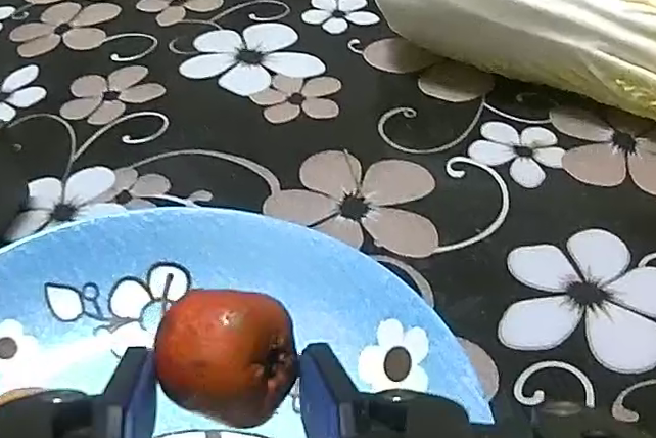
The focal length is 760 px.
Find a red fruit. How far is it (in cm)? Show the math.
Position in the image: (224, 355)
Endpoints: (219, 420), (232, 289)
Apparent size = sqrt((232 - 219)**2 + (420 - 289)**2) = 132 px
Real size ~ 2.5 cm
Depth = focal length * real size / apparent size = 760 * 2.5 / 132 = 14.4 cm
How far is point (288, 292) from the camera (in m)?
0.253
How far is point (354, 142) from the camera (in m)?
0.342
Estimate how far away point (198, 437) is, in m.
0.231
